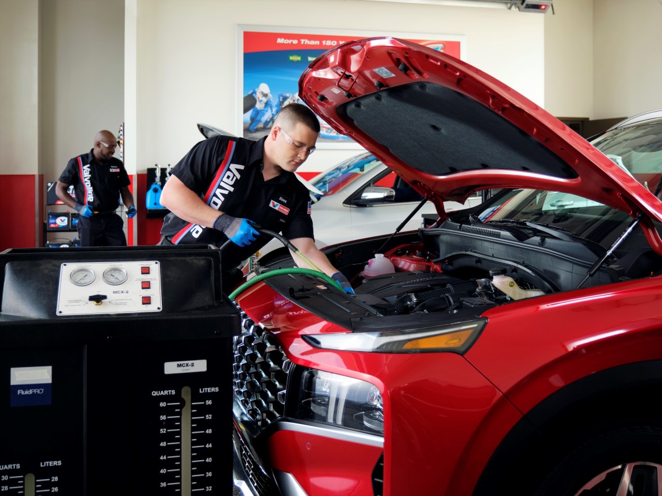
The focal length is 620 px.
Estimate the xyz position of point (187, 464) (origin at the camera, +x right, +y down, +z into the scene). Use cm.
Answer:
(-30, 46, 131)

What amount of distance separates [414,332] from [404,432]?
225 millimetres

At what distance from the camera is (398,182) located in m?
5.19

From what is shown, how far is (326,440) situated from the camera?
4.80 ft

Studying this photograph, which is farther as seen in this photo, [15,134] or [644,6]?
[644,6]

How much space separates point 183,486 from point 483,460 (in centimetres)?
66

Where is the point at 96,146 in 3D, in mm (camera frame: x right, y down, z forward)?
(-2343, -1020, 6160)

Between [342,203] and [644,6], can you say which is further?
[644,6]

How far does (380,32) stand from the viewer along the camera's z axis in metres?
7.68

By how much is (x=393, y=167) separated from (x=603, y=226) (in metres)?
0.83

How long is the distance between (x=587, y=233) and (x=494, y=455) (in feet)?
3.13

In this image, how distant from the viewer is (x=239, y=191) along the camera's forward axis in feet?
9.22

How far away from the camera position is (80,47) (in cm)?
815

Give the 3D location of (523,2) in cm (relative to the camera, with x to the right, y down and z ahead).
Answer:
(240, -305, 765)

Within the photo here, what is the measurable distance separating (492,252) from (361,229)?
2.66 m

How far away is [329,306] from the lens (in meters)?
1.74

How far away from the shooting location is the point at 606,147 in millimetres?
2504

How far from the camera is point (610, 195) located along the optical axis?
1.61 meters

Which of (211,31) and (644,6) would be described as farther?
(644,6)

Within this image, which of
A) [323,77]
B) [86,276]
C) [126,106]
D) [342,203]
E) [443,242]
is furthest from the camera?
[126,106]

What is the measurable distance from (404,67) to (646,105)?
10.7m

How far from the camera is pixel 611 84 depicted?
11.5 metres

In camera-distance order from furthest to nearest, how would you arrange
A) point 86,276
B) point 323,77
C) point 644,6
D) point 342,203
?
point 644,6
point 342,203
point 323,77
point 86,276
